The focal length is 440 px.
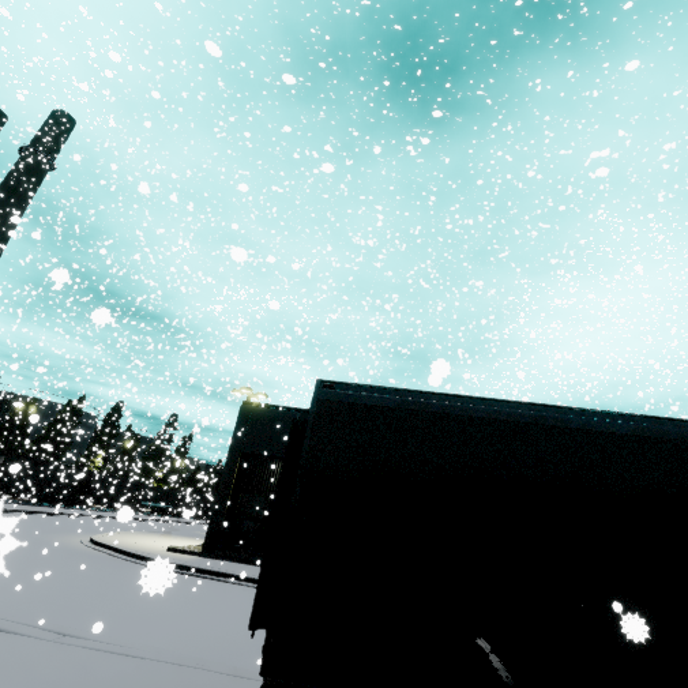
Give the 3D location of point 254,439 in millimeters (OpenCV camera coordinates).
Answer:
(-4852, 5215, 24926)

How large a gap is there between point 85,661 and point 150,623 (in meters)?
4.08

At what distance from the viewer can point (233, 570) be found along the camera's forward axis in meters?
19.7

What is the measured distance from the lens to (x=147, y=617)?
1099cm

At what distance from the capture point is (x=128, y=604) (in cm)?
1207

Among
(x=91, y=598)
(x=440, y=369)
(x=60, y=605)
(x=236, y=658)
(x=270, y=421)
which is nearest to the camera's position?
(x=440, y=369)

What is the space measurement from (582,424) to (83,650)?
803cm

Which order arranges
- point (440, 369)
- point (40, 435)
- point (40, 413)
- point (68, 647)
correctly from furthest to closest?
1. point (40, 413)
2. point (40, 435)
3. point (68, 647)
4. point (440, 369)

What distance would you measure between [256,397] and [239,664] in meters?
23.9

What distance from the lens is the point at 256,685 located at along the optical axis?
6827 millimetres

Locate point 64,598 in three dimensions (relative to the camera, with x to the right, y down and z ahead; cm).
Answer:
(-683, 625, 1168)

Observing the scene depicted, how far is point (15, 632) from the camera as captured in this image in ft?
25.1

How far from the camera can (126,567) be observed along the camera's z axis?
1806cm

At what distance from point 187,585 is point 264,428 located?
975 cm

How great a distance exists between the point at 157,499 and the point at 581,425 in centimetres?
7850

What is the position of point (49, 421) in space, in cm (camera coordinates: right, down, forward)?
(-4515, 1177, 7132)

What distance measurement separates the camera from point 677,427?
4.46 meters

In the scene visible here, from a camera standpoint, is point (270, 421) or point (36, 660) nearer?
point (36, 660)

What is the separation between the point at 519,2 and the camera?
7.44 m

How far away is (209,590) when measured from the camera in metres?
15.7

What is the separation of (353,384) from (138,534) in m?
31.1

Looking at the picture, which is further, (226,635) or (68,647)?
(226,635)
